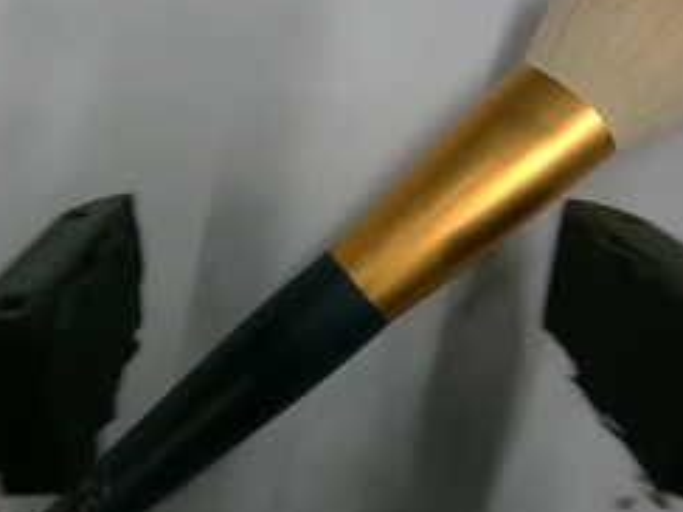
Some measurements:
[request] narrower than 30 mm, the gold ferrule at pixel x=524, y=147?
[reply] Yep.
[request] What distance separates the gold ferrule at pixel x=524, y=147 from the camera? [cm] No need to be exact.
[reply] The gold ferrule at pixel x=524, y=147 sits about 10 cm away.
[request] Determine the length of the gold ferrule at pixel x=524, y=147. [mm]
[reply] Estimated 45 mm.
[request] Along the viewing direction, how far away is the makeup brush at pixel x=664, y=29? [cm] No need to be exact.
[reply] Maybe 9 cm.
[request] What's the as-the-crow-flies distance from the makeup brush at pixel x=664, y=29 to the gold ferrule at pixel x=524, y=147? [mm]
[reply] Estimated: 26 mm.
